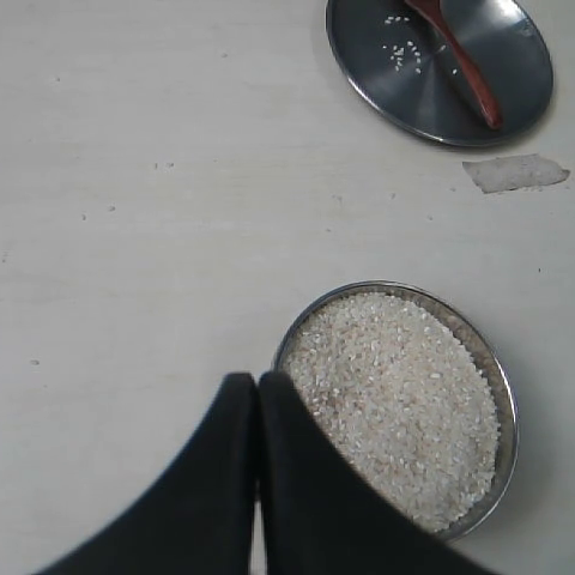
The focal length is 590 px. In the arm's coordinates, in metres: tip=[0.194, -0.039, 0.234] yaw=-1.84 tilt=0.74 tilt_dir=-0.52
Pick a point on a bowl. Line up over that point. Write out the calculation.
Bowl: at (398, 404)
Where the gripper would land: (160, 458)
Gap right in the picture ≈ 0.128 m
Gap up in the picture ≈ 0.028 m
Picture right, in the arm's axes = (cos(yaw), sin(yaw)) = (cos(-1.84), sin(-1.84)) = (-0.266, -0.964)
Picture up, in the arm's axes = (-sin(yaw), cos(yaw)) = (0.964, -0.266)
Move = gap right × picture right + gap up × picture up = 0.128 × (-0.266, -0.964) + 0.028 × (0.964, -0.266) = (-0.007, -0.131) m
Target = tip + move = (0.194, -0.039) + (-0.007, -0.131) = (0.187, -0.170) m
Distance to move = √((-0.007)² + (-0.131)²) = 0.131 m
Lined up before the move (within 0.02 m)? 0.131 ≥ 0.02, so no
